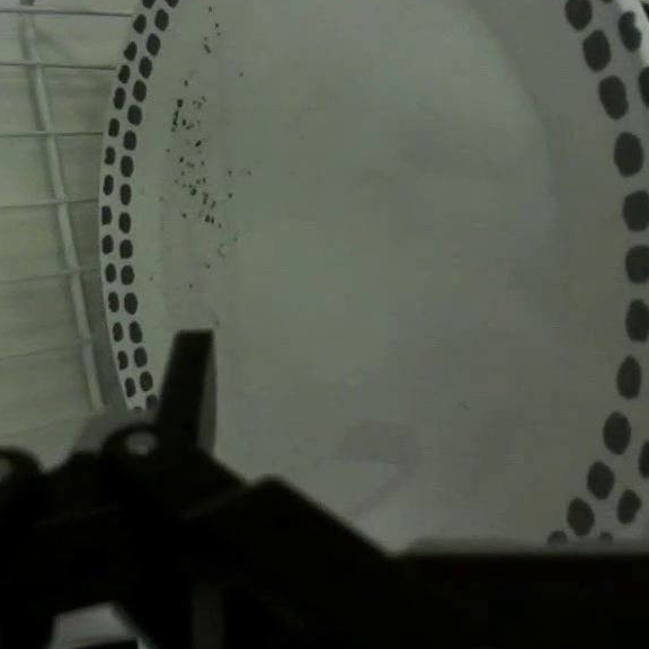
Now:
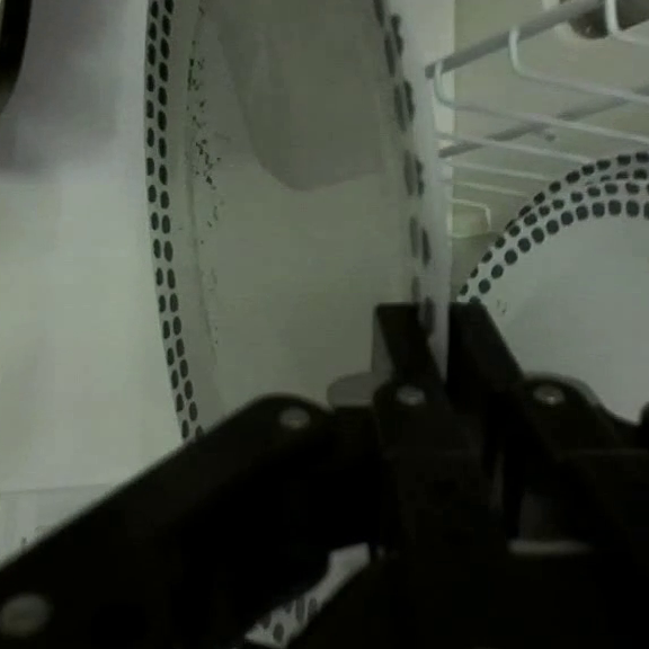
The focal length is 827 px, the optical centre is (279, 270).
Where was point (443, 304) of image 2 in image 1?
on the gripper
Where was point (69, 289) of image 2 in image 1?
out of view
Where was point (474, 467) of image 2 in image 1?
on the gripper
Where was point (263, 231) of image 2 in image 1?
out of view
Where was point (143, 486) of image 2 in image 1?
on the gripper
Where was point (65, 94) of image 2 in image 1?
out of view
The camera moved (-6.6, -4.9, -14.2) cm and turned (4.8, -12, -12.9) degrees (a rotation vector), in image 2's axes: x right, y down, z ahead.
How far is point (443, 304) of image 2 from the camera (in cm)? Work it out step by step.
In image 1: it moves with the camera, so can't triangulate
Depth by eye ~ 15.6 cm
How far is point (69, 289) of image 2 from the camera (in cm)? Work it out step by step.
In image 1: out of view, so can't triangulate
Depth by eye ~ 50.3 cm
